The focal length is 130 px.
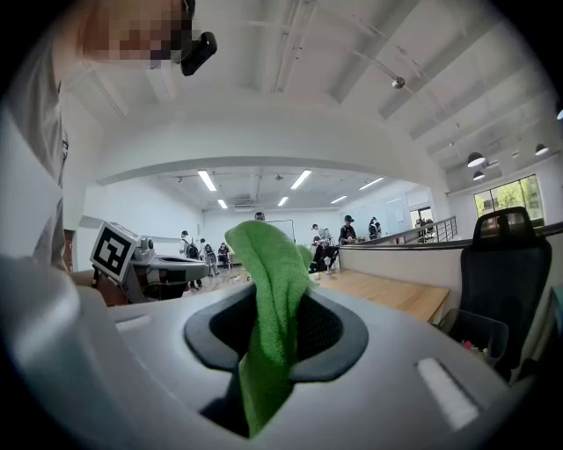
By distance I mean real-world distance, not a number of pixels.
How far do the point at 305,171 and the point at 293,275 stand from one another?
3.46m

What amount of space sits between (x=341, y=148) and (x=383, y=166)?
0.97 m

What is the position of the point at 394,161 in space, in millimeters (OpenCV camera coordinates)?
(2335, -1220, 2120)

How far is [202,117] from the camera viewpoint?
4.315ft

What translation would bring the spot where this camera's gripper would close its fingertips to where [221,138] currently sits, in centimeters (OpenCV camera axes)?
(-70.3, -101.5, 123.0)

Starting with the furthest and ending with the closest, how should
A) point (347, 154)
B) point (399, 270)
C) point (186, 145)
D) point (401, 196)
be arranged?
1. point (401, 196)
2. point (347, 154)
3. point (186, 145)
4. point (399, 270)

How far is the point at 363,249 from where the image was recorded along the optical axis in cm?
117.9

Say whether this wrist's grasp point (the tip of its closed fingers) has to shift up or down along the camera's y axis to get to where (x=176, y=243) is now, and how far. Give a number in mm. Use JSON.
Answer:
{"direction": "down", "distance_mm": 676}

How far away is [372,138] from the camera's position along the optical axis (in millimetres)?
2016

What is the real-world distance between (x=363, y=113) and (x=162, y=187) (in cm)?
530.1

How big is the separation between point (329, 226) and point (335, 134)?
14.426ft

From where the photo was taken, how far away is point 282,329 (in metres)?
0.08

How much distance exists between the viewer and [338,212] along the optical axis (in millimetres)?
5845

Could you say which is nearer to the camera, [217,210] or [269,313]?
[269,313]

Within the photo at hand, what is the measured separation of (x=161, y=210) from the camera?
9.505 ft

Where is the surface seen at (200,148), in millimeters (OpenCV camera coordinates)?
(-932, -824, 1267)

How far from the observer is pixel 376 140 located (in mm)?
2052

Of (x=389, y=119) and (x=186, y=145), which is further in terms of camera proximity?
(x=389, y=119)

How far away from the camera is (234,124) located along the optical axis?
1.40m

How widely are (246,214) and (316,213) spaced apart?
2978 mm

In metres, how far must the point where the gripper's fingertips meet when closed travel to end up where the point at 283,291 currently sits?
0.02

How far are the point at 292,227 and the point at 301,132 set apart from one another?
256.5 centimetres

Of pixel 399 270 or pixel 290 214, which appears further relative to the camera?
pixel 290 214

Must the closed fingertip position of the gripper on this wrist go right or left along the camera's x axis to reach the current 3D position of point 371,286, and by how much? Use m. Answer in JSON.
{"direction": "right", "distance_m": 0.688}

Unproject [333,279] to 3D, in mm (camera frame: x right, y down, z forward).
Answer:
(499, 566, 1160)

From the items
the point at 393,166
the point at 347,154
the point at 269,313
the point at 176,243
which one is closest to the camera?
the point at 269,313

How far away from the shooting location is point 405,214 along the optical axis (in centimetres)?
399.0
